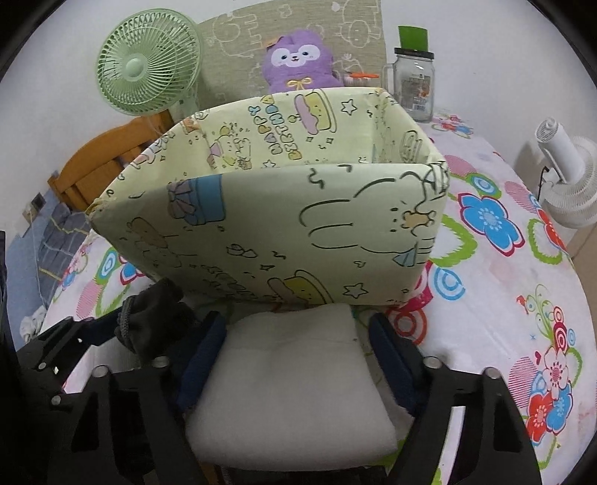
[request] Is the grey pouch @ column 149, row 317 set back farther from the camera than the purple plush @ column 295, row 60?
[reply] No.
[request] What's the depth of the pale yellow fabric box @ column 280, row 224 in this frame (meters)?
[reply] Roughly 0.086 m from the viewpoint.
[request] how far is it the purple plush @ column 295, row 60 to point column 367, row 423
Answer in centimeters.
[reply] I get 47.6 cm.
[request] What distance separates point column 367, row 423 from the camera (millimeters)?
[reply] Looks like 66 mm.
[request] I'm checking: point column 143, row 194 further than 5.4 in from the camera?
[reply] No.
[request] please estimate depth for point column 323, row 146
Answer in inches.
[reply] The depth is 7.9 in.
